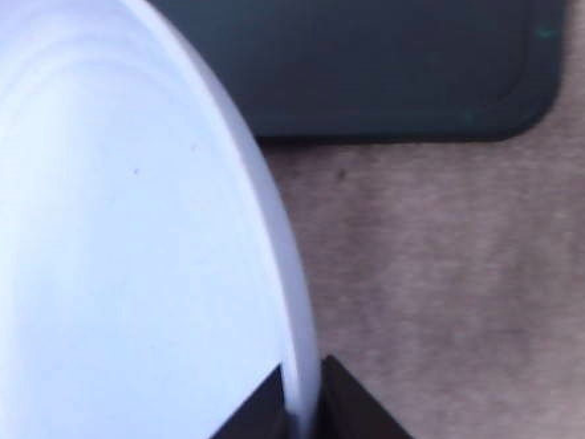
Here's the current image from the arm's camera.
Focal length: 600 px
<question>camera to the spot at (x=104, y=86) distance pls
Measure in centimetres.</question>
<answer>Around 15.5 centimeters</answer>
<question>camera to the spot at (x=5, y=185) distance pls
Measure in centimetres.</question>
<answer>Around 20.1 centimeters</answer>
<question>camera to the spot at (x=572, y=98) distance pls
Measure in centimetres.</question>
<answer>Around 21.9 centimeters</answer>
